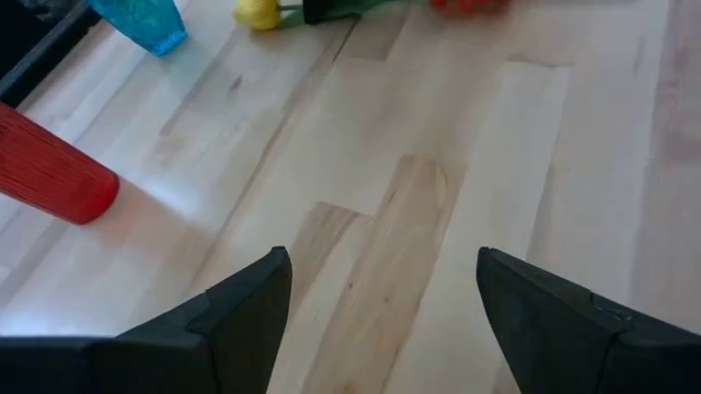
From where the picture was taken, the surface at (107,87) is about 371mm away.
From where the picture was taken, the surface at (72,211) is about 272mm away.
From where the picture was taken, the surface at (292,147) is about 263mm away.
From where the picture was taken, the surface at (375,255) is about 207mm away.
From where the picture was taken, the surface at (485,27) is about 270mm away.
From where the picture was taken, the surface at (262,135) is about 278mm away.
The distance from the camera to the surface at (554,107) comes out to 223mm.
